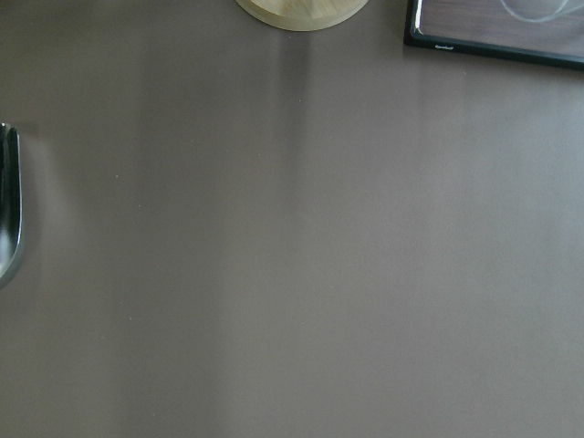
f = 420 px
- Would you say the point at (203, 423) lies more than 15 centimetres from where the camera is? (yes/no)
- yes
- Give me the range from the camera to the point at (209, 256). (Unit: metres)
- 0.361 metres
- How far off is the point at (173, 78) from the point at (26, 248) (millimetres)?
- 190 millimetres
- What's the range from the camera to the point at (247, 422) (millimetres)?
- 362 millimetres
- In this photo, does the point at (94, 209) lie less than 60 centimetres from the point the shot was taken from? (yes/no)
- yes
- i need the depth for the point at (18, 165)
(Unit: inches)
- 13.5 inches
